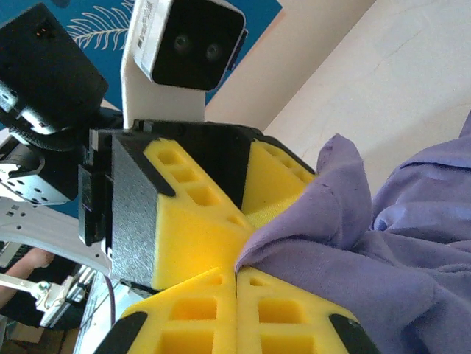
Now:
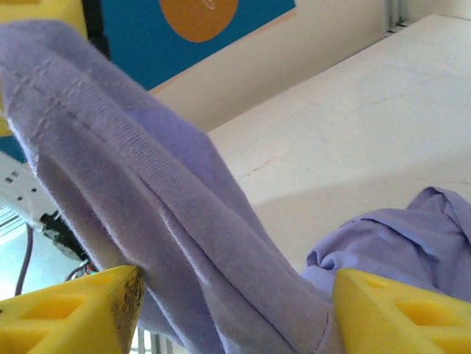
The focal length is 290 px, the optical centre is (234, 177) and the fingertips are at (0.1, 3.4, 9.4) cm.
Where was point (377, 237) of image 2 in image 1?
[426, 179]
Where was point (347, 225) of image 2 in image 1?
[389, 178]
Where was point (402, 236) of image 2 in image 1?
[453, 167]
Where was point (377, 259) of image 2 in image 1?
[428, 201]
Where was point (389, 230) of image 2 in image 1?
[437, 166]
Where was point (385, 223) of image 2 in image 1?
[430, 160]
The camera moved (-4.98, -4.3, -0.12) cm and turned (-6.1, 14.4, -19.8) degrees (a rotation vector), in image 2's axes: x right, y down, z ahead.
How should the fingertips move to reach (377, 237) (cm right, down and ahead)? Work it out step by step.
Match in image 1: (426, 179)
Lens distortion: small
Corrected for the turn = (426, 179) rotated by (6.1, -14.4, 19.8) degrees = (330, 196)
Shift in x = 330 - 377 = -47 px
Pixels from centre = 330 - 234 = 96 px
Depth = (focal length * move right - pixels from centre * move ahead) / shift = (290 * (-4.98) - 96 * (-0.12)) / (-47) = (-1444.2 - (-11.52)) / (-47) = -1432.68 / (-47) = 30.5 cm
Right of the camera: about 15.2 cm
Down from the camera: about 6.4 cm
Offset = (right, down, depth) - fingertips = (15.2, 6.4, 30.5) - (0.1, 3.4, 9.4) = (15.1, 3.0, 21.1) cm
Between the fingers? no
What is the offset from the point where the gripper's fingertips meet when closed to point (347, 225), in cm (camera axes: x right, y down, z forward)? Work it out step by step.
Match in image 1: (389, 178)
Lens distortion: small
Corrected for the turn = (389, 178) rotated by (6.1, -14.4, 19.8) degrees = (302, 185)
Shift in x = 302 - 347 = -45 px
Pixels from centre = 302 - 234 = 68 px
Depth = (focal length * move right - pixels from centre * move ahead) / shift = (290 * (-4.98) - 68 * (-0.12)) / (-45) = (-1444.2 - (-8.16)) / (-45) = -1436.04 / (-45) = 31.9 cm
Right of the camera = (x - centre x) * depth / focal length = (347 - 234) * 31.9 / 290 = 12.4 cm
Down from the camera = (y - centre y) * depth / focal length = (225 - 177) * 31.9 / 290 = 5.3 cm
Offset = (right, down, depth) - fingertips = (12.4, 5.3, 31.9) - (0.1, 3.4, 9.4) = (12.3, 1.9, 22.5) cm
Between the fingers? no
